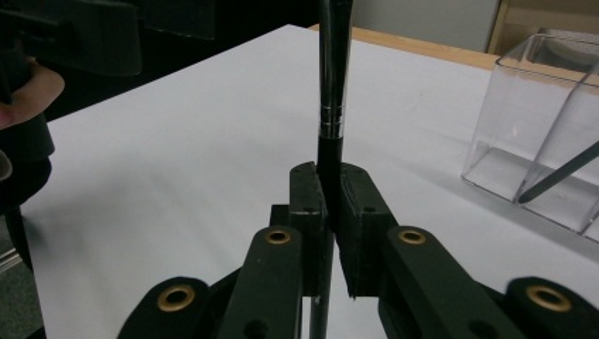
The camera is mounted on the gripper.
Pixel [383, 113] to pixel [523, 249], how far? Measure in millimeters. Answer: 189 millimeters.
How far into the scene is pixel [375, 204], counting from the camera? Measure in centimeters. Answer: 8.2 centimeters.
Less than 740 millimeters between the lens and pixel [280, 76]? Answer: Yep.
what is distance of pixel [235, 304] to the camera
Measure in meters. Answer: 0.052 meters.
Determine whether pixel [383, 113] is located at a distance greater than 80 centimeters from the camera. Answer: Nope.
